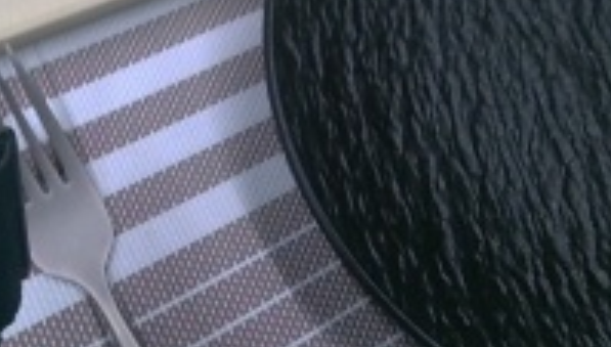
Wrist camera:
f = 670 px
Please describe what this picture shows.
A round black plate with a textured surface and a metal fork rest on a striped woven placemat, with a dark object at the left edge and a pale strip in the upper left corner.

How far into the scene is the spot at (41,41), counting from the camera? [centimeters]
19.2 cm

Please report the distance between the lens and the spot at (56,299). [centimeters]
17.4 cm

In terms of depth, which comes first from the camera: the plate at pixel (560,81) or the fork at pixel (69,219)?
the fork

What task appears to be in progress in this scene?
A table setting appears to be in the process of being arranged or cleared.

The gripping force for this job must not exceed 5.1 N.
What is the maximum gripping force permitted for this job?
5.1 N

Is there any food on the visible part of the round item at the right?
No, its visible surface is empty.

